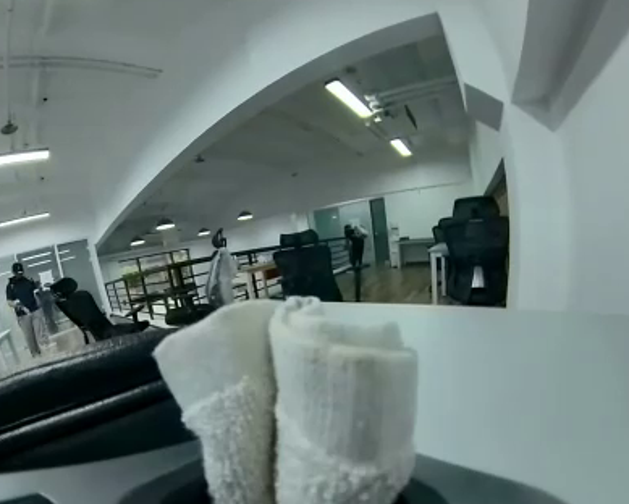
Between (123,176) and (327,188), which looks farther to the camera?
(327,188)

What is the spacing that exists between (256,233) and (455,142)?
4885mm

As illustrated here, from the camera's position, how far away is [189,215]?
5309 mm

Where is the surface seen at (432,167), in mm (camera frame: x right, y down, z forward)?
(2692, -2026, 5508)

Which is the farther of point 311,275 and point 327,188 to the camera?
point 327,188

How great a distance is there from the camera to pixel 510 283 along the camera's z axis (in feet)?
4.020

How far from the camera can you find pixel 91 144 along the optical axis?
12.163ft

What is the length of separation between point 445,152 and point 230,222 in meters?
5.108

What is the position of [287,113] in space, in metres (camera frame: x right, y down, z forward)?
(-0.450, -2.523, 4.338)

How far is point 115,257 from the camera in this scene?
490.7 centimetres

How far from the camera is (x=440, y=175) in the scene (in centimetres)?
543.6

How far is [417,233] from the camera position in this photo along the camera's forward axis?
5.678 m

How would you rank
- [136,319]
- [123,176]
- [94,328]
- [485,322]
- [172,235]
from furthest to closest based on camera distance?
[172,235] > [123,176] > [136,319] > [94,328] > [485,322]

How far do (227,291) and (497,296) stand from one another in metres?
2.333

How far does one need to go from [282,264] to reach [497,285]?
5.618ft

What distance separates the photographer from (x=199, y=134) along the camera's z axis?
7.167 ft

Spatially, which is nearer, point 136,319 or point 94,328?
point 94,328

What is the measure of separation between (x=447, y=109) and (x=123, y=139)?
211.71 inches

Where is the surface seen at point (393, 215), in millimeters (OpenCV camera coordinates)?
(1886, -904, 5902)

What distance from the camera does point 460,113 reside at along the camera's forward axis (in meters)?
4.166

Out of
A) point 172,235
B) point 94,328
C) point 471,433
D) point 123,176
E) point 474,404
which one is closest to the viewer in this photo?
point 471,433

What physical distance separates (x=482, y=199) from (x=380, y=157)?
4897mm

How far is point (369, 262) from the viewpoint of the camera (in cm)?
567.8
